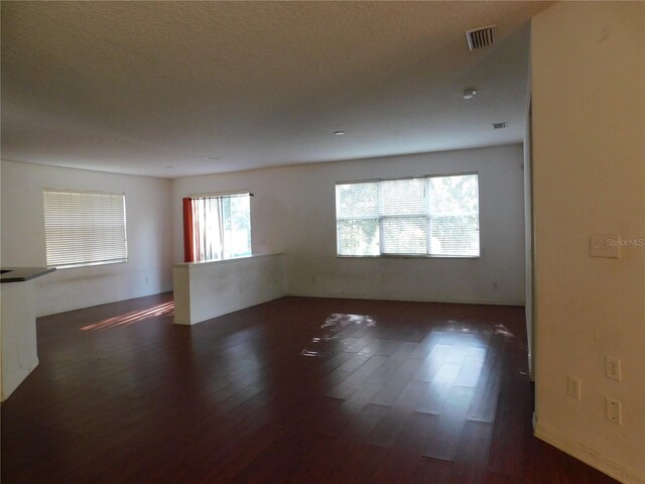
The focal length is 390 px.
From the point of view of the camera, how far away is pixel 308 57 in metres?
2.73

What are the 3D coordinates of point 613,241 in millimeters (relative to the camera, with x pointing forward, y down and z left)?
(1928, -2, -1436)

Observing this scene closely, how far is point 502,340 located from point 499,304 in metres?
1.98

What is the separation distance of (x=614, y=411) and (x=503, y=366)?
62.1 inches

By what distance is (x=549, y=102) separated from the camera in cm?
217

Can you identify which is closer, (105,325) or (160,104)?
(160,104)

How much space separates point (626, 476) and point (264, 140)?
471 cm

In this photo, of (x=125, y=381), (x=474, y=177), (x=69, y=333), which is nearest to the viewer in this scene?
(x=125, y=381)

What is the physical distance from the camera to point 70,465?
219 cm

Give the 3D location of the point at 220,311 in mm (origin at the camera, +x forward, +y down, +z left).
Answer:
(5941, 1051, 1557)

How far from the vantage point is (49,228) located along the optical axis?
646 centimetres

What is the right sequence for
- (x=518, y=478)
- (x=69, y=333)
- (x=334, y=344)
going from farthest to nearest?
(x=69, y=333) > (x=334, y=344) > (x=518, y=478)

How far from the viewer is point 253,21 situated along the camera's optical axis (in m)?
2.23

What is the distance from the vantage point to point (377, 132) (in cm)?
495

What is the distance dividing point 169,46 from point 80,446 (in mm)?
2555

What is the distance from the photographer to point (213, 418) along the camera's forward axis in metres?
2.67

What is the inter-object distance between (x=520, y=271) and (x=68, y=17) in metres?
6.06

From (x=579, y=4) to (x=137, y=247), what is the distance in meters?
7.96

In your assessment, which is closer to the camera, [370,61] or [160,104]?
[370,61]

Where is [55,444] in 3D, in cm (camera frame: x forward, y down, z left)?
(242, 125, 165)

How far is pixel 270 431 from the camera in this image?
8.19 ft

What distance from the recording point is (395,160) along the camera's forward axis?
21.9ft
